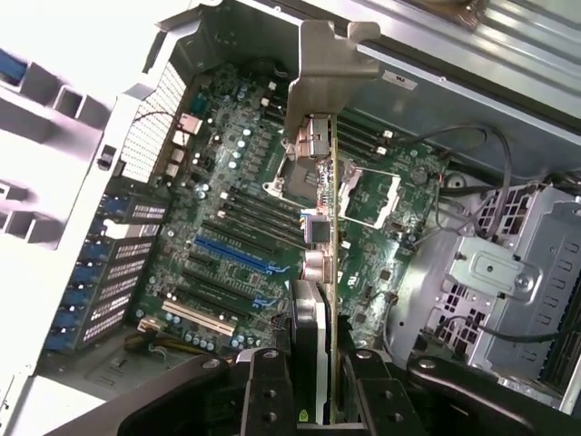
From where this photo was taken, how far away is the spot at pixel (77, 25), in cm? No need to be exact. 44cm
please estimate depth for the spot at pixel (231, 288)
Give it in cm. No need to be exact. 41cm
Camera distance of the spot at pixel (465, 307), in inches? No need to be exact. 15in
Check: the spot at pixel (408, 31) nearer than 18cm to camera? No
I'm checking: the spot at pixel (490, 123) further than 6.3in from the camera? Yes
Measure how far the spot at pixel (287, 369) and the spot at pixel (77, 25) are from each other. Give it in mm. 511mm
